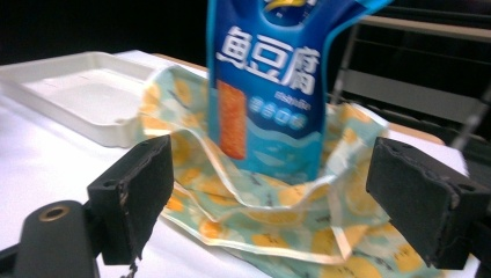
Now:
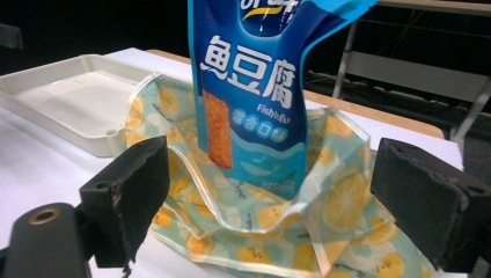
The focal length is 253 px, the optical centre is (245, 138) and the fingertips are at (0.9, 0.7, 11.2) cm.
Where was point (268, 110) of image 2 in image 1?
[286, 97]
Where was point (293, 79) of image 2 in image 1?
[316, 64]
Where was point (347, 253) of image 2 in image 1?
[363, 242]
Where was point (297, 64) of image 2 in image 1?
[320, 49]
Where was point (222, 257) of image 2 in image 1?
[238, 242]
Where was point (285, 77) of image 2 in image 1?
[307, 64]
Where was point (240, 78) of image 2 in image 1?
[259, 66]
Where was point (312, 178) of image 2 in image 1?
[337, 155]
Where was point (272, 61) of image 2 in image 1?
[292, 50]
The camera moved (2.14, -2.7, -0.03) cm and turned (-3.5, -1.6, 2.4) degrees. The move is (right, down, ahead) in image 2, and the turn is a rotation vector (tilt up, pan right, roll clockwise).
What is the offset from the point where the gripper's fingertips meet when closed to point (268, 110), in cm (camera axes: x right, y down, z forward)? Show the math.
Match in image 1: (286, 97)
Lens distortion: small
With the camera's turn undone = (286, 97) rotated by (3.5, 1.6, -2.4) degrees = (292, 79)
Shift in y = 79 − 110 = -31 px
Pixels from centre = 79 − 138 = -59 px
Depth = (focal length × move down − pixels from centre × move ahead) / shift = (253 × (-2.7) − (-59) × (-0.03)) / (-31) = (-683.1 − 1.77) / (-31) = -684.87 / (-31) = 22.1 cm
Right of the camera = (x − centre x) × depth / focal length = (268 − 245) × 22.1 / 253 = 2.0 cm
Down from the camera = (y − centre y) × depth / focal length = (110 − 138) × 22.1 / 253 = -2.4 cm
Offset = (right, down, depth) − fingertips = (2.0, -2.4, 22.1) − (0.9, 0.7, 11.2) = (1.1, -3.1, 10.9) cm
Between the fingers? no
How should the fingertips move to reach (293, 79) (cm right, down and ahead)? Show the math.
Match in image 1: (316, 64)
Lens distortion: small
With the camera's turn undone = (316, 64) rotated by (3.5, 1.6, -2.4) degrees = (322, 43)
Shift in y = 43 − 79 = -36 px
Pixels from centre = 43 − 138 = -95 px
Depth = (focal length × move down − pixels from centre × move ahead) / shift = (253 × (-2.7) − (-95) × (-0.03)) / (-36) = (-683.1 − 2.85) / (-36) = -685.95 / (-36) = 19.1 cm
Right of the camera = (x − centre x) × depth / focal length = (293 − 245) × 19.1 / 253 = 3.6 cm
Down from the camera = (y − centre y) × depth / focal length = (79 − 138) × 19.1 / 253 = -4.5 cm
Offset = (right, down, depth) − fingertips = (3.6, -4.5, 19.1) − (0.9, 0.7, 11.2) = (2.7, -5.2, 7.9) cm
Between the fingers? no
